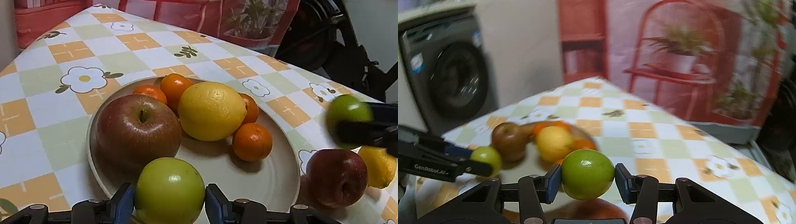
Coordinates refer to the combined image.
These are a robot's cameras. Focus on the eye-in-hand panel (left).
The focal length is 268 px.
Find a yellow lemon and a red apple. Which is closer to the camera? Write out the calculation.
Yellow lemon: pixel (211, 112), depth: about 21.3 cm
Red apple: pixel (336, 177), depth: about 18.5 cm
Compare the depths: 18.5 < 21.3
Closer: red apple
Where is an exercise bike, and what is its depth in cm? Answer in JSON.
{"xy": [349, 29], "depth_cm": 96.4}
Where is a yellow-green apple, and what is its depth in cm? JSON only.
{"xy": [170, 194], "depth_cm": 12.7}
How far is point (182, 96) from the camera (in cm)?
22.8
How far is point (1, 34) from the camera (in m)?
0.767
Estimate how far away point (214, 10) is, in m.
0.866
